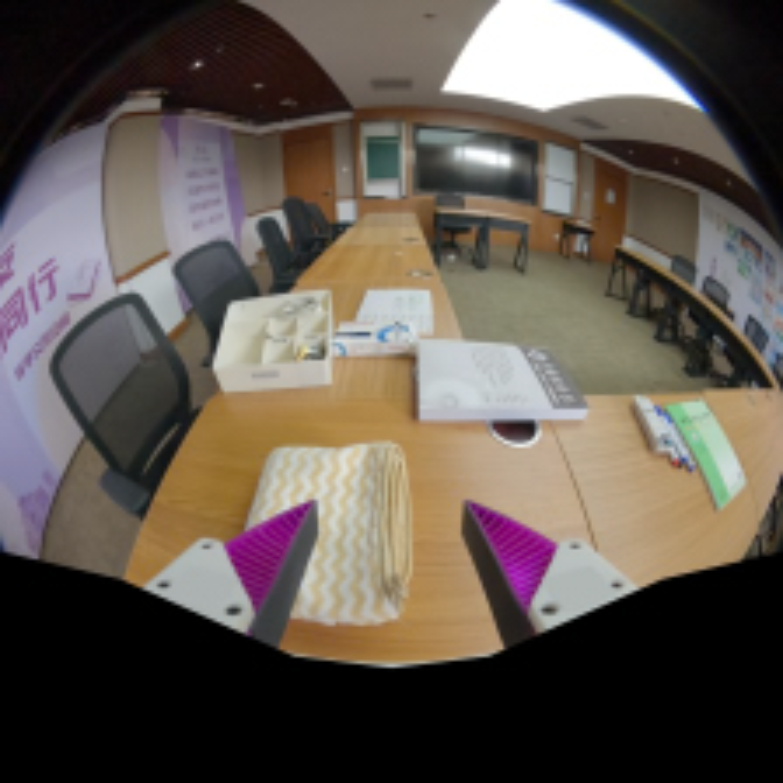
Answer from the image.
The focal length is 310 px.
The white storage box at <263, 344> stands 10.3 cm high.
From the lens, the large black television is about 409.0 cm away.
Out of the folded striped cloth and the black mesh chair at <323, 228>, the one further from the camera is the black mesh chair.
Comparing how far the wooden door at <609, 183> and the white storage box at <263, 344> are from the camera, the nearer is the white storage box.
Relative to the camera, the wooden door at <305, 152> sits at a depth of 398.3 cm.
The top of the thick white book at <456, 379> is 2.7 cm above the tabletop.
